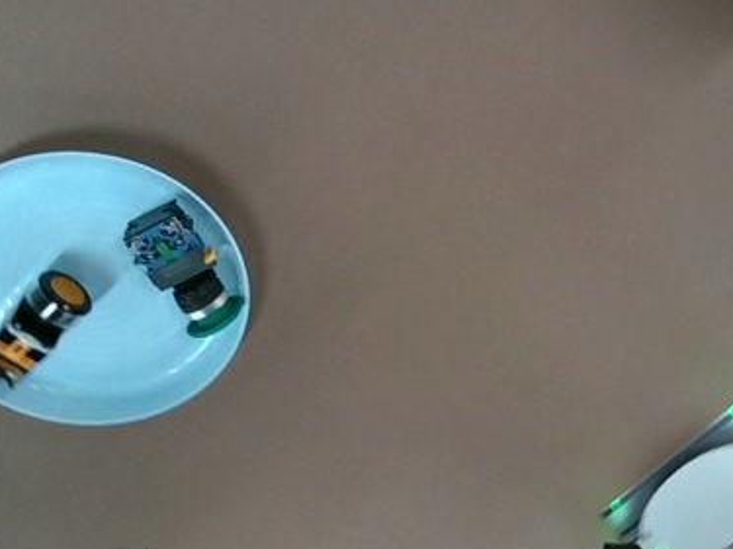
quick check: the point at 464,98 or the point at 526,368 closer to cam?
point at 464,98

Can you estimate how far the point at 620,211 is from the point at 192,0 in mm? Digits only.
307

Please verify whether the lens is less than 300 mm from the point at 620,211. Answer yes or no.
No.

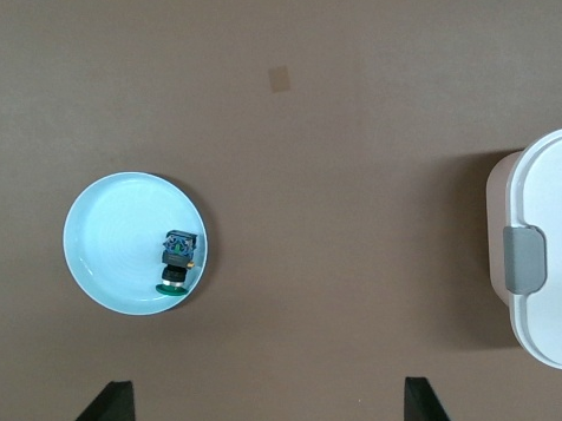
Can you estimate how far the point at 440,309 is from the point at 466,348 in mm? Digits only.
64

Please verify whether the lens is less than 300 mm from the point at 466,348. Answer yes or no.
No.

